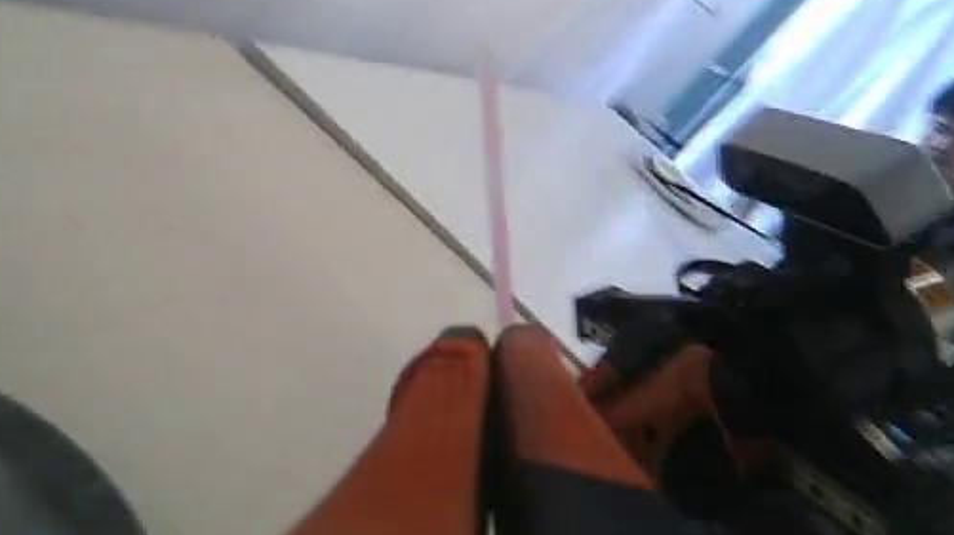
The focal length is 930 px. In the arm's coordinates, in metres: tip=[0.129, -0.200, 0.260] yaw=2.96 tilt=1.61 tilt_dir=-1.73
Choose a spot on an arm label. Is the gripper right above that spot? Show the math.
Arm label: at (932, 301)
Spot straight below the gripper: below the image
Offset right in the image ≈ 0.169 m
Offset up in the image ≈ 0.183 m
Image right, in the arm's axes = (cos(yaw), sin(yaw)) = (cos(2.96), sin(2.96)) = (-0.984, 0.181)
Image up, in the arm's axes = (-sin(yaw), cos(yaw)) = (-0.181, -0.984)
Move = offset right × image right + offset up × image up = 0.169 × (-0.984, 0.181) + 0.183 × (-0.181, -0.984) = (-0.199, -0.149) m
New position = tip + move = (0.129, -0.200) + (-0.199, -0.149) = (-0.070, -0.349) m
Distance to move = √((-0.199)² + (-0.149)²) = 0.249 m
Lined up (within 0.02 m)? 0.249 ≥ 0.02, so no
